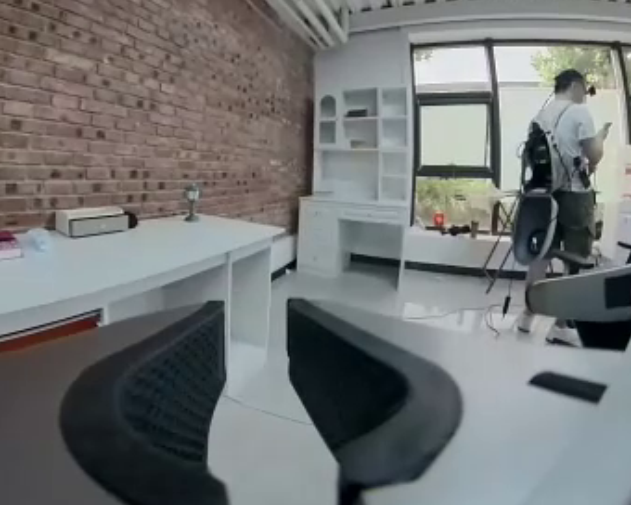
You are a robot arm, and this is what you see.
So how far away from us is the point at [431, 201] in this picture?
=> 3.35 m
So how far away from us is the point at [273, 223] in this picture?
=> 2.61 m
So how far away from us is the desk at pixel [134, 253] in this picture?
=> 0.77 m
